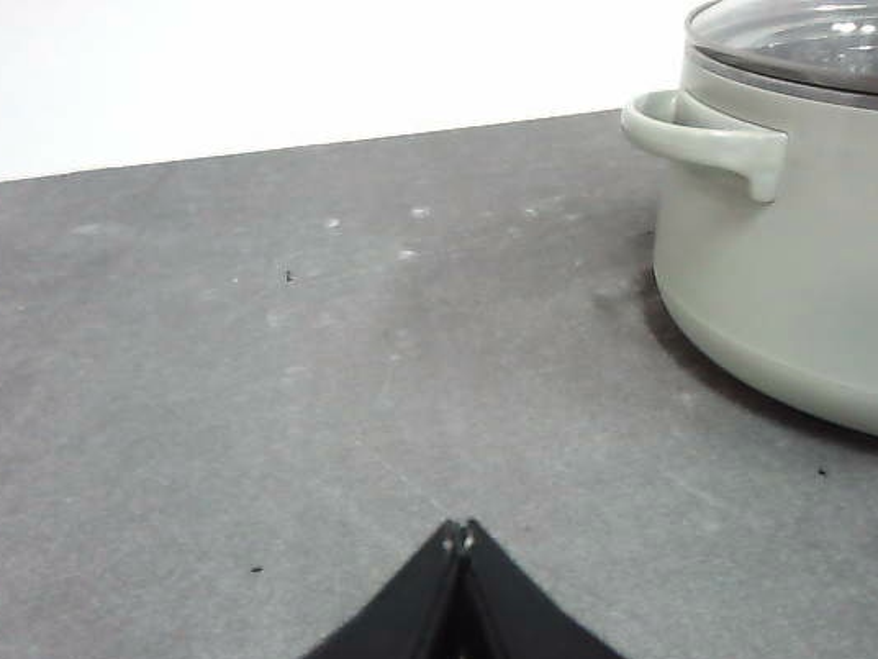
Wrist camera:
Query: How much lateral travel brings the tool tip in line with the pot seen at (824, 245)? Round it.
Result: 13 centimeters right
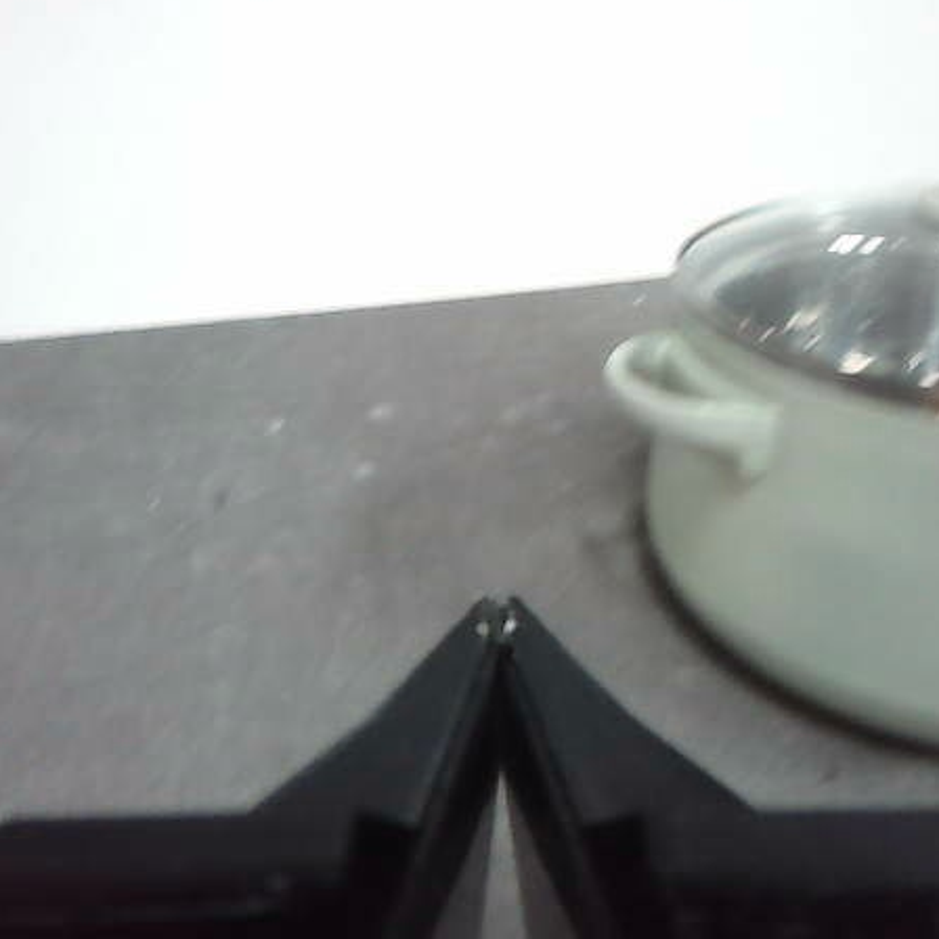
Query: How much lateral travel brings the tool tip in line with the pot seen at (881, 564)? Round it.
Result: 12 centimeters right
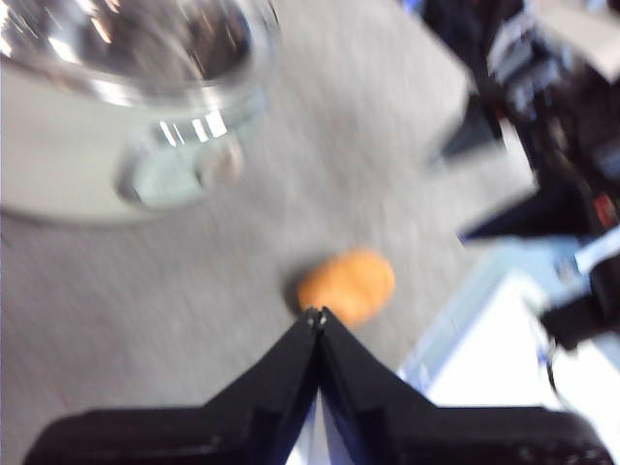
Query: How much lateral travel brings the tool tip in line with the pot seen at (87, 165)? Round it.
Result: 13 centimeters left
